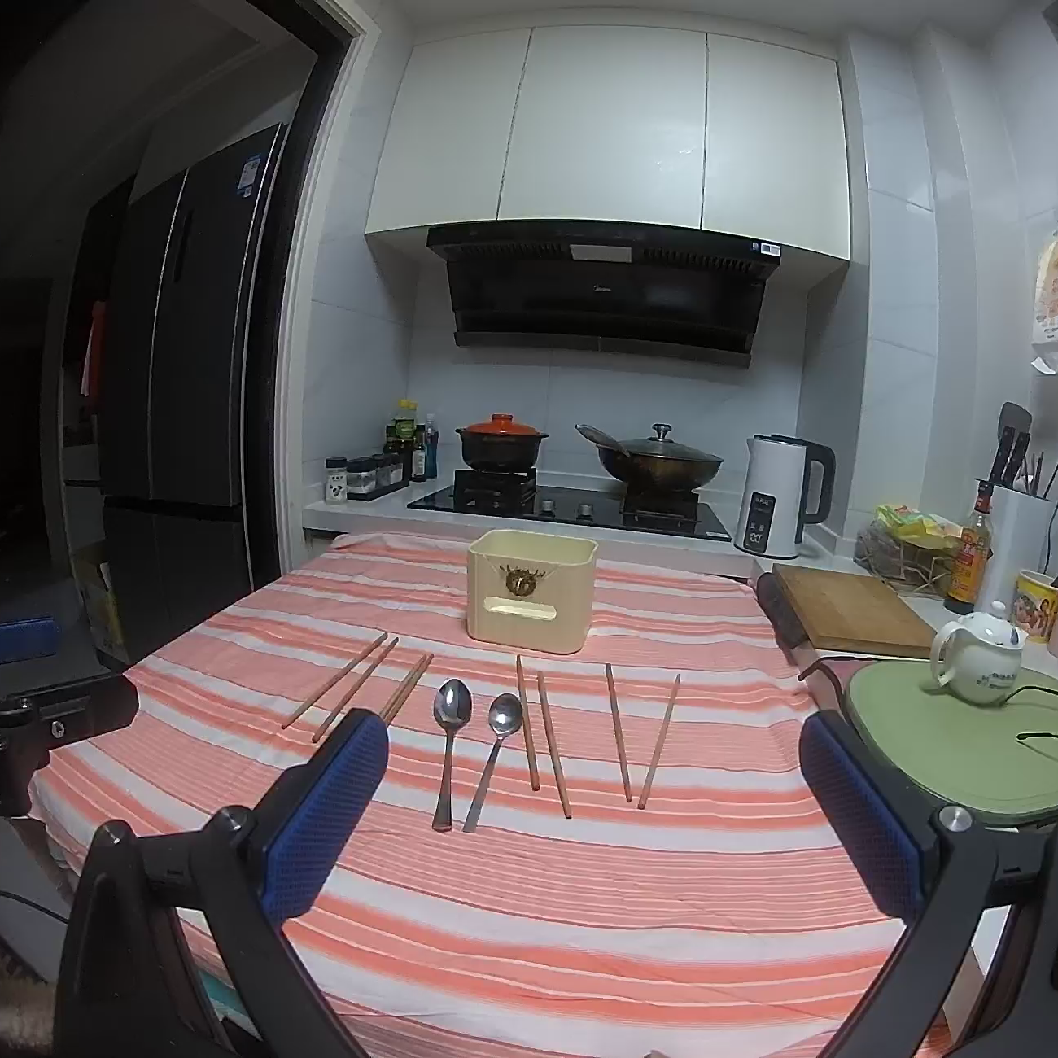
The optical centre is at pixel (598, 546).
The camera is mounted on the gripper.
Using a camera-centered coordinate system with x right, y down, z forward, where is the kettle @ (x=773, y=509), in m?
(0.359, -0.105, 0.935)

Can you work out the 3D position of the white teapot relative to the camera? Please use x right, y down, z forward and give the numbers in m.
(0.404, 0.094, 0.403)

